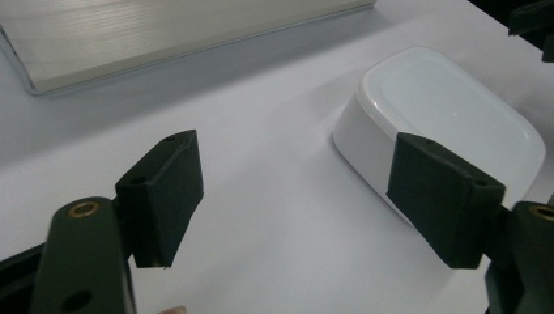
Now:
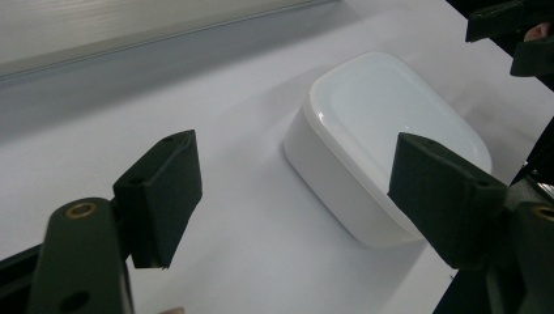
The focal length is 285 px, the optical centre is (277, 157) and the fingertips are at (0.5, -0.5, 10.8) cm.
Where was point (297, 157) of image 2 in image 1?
[346, 146]
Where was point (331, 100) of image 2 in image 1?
[382, 89]
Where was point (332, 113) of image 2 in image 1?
[385, 100]
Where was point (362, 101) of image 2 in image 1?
[411, 90]
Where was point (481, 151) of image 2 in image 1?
[535, 137]
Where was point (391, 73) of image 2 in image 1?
[435, 66]
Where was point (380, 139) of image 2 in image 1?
[432, 125]
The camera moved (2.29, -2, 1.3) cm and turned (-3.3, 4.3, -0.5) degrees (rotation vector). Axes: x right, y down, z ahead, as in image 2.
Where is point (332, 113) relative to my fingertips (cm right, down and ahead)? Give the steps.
Same point in image 1: (385, 100)
Lens distortion: small
Without the rotation = (385, 100) rotated by (3.3, -4.3, 0.5) degrees = (363, 85)
Parallax in x = 363 - 332 = 31 px
Pixels from centre = 363 - 277 = 86 px
Depth = (focal length * move right - pixels from centre * move ahead) / parallax = (285 * 2.29 - 86 * 1.3) / 31 = (652.65 - 111.8) / 31 = 540.85 / 31 = 17.4 cm
Right of the camera = (x - centre x) * depth / focal length = (332 - 277) * 17.4 / 285 = 3.4 cm
Down from the camera = (y - centre y) * depth / focal length = (113 - 157) * 17.4 / 285 = -2.7 cm
From the fingertips = (right, down, depth) - fingertips = (3.4, -2.7, 17.4) - (0.5, -0.5, 10.8) = (2.9, -2.2, 6.6) cm
Between the fingers? no
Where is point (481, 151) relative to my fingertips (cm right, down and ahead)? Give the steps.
Same point in image 1: (535, 137)
Lens distortion: small
Without the rotation = (535, 137) rotated by (3.3, -4.3, 0.5) degrees = (500, 124)
Parallax in y = 124 - 151 = -27 px
Pixels from centre = 124 - 157 = -33 px
Depth = (focal length * move down - pixels from centre * move ahead) / parallax = (285 * (-2) - (-33) * 1.3) / (-27) = (-570 - (-42.9)) / (-27) = -527.1 / (-27) = 19.5 cm
Right of the camera ≈ 14.2 cm
Down from the camera ≈ -0.4 cm
From the fingertips = (right, down, depth) - fingertips = (14.2, -0.4, 19.5) - (0.5, -0.5, 10.8) = (13.7, 0.1, 8.7) cm
Between the fingers? no
